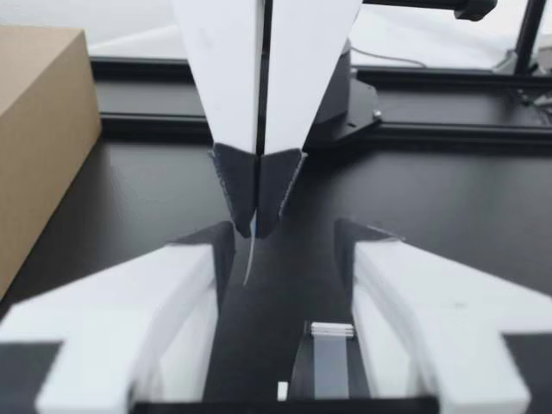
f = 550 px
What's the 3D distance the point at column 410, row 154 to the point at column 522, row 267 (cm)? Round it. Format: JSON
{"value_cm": 19}
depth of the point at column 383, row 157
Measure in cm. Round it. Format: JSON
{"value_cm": 60}
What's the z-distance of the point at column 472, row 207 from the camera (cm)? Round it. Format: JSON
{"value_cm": 53}
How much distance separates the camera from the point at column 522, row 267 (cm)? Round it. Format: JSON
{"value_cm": 47}
